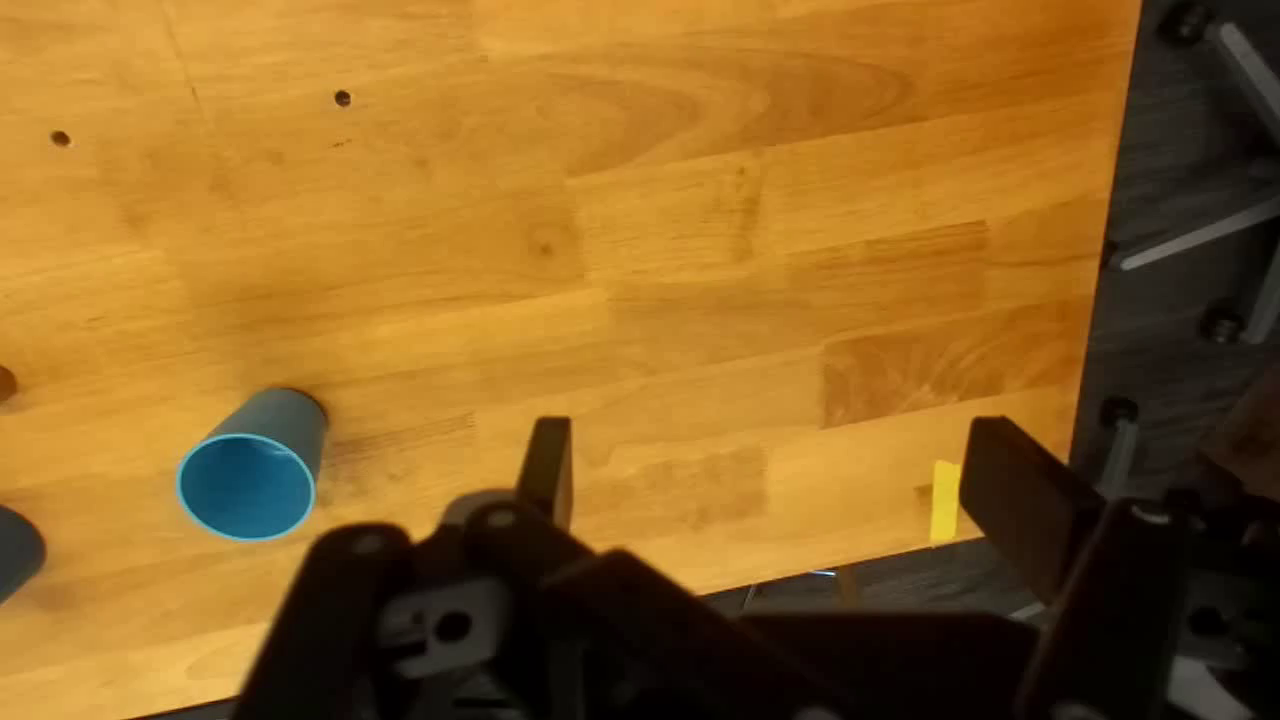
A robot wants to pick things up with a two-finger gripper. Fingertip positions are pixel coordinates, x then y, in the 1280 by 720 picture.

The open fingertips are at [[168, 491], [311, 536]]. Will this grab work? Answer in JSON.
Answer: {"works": false, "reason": "slips"}

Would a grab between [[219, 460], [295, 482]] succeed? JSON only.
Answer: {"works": false, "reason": "too_narrow"}

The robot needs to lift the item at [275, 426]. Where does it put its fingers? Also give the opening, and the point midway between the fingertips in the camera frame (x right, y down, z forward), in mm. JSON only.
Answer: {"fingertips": [[185, 435], [329, 496]], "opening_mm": 90, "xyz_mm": [-237, 65, 455]}

